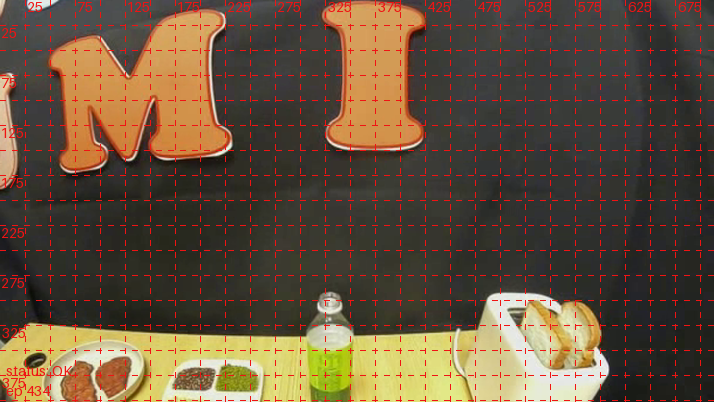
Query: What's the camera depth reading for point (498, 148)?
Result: 65 centimeters
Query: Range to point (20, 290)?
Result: 67 centimeters
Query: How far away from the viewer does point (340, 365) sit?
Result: 44 centimeters
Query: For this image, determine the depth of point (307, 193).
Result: 65 centimeters
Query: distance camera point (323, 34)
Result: 58 centimeters
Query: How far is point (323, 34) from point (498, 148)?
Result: 38 centimeters
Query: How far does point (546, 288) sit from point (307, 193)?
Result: 55 centimeters
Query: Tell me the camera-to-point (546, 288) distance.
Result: 72 centimeters
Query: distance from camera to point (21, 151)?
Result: 56 centimeters
